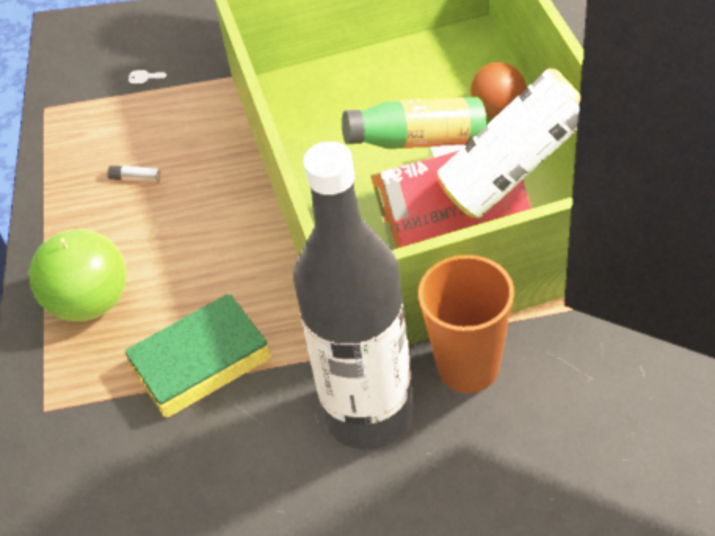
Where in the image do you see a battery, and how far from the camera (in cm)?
(134, 174), 116.7 cm

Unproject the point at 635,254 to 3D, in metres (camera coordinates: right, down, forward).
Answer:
(0.192, -0.009, 0.796)

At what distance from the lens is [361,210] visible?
1.12 m

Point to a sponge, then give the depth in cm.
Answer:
(198,354), 100.3 cm

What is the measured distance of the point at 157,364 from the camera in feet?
3.28

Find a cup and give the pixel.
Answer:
(466, 304)

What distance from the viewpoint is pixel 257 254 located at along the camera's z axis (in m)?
1.10

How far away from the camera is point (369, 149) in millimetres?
1173

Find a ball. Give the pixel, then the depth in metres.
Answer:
(497, 86), 1.142 metres

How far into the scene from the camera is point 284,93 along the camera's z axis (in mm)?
1237

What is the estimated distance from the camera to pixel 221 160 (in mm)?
1186

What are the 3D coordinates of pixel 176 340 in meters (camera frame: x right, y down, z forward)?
(-0.155, 0.063, 1.015)

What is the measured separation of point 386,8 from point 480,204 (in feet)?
1.17

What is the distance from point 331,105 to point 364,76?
5.5cm

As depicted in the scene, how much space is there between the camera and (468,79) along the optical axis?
48.27 inches

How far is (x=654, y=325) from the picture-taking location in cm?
84.2

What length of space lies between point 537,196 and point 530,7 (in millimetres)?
192
